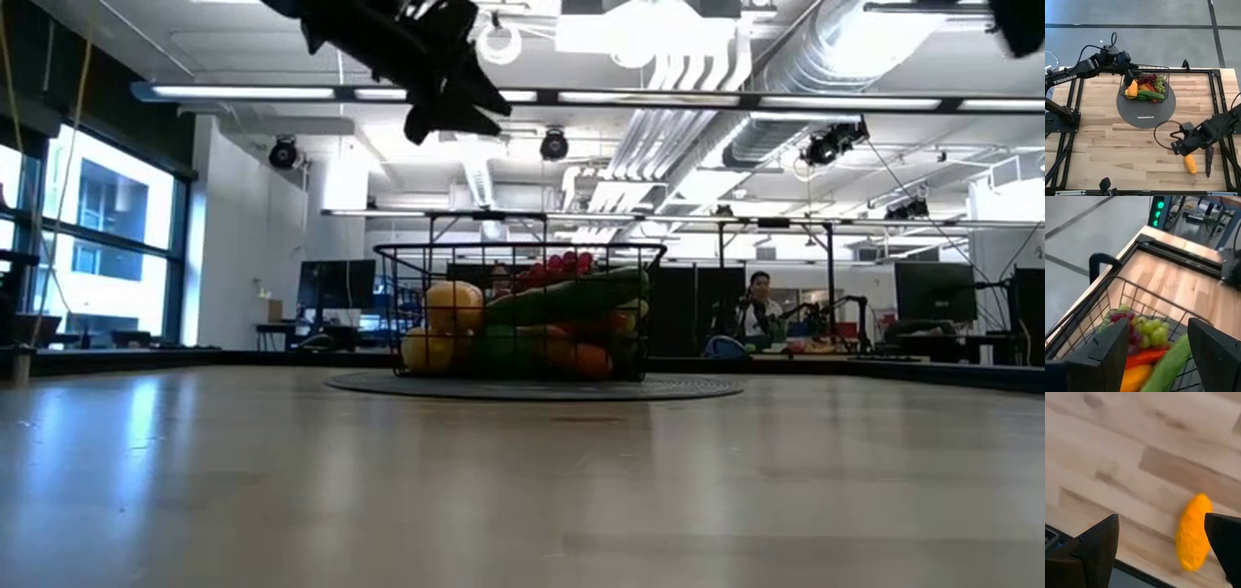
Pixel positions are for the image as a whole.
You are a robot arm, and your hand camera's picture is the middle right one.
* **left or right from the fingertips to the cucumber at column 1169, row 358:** right
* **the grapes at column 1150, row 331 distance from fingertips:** 19.9 cm
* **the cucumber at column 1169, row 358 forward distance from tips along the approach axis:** 13.5 cm
